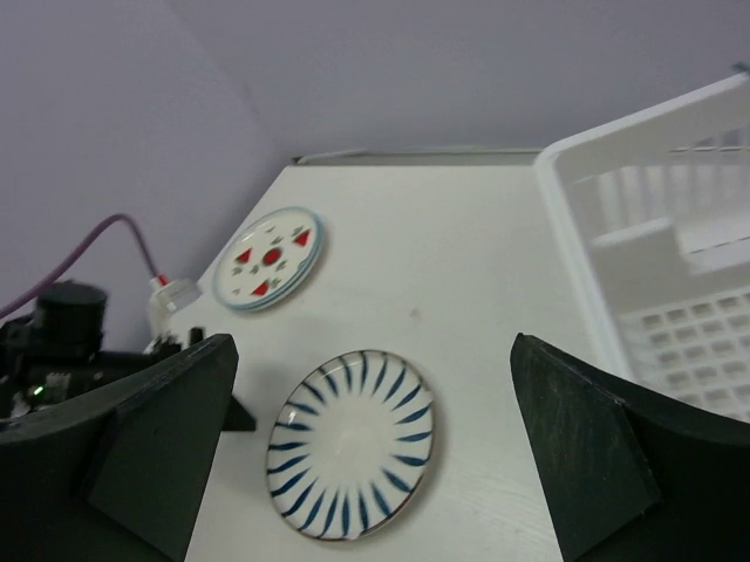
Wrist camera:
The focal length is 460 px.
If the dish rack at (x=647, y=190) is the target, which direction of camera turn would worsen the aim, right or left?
left
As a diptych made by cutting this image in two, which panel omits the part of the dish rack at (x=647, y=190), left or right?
left
